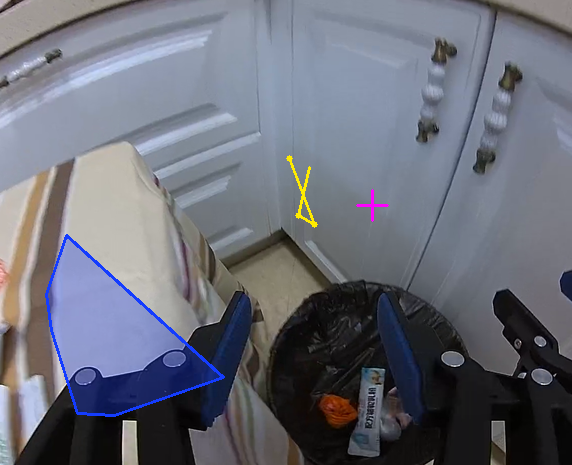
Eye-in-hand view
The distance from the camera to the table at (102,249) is 20.7 cm.
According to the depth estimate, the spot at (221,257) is 81.9 cm from the camera.
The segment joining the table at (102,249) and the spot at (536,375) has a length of 25.6 cm.
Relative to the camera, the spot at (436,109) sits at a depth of 28.2 cm.
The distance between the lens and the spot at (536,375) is 5.9 cm.
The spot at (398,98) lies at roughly 34.2 cm from the camera.
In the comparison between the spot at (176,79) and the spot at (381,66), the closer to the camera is the spot at (381,66).
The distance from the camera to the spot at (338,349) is 44.7 cm.
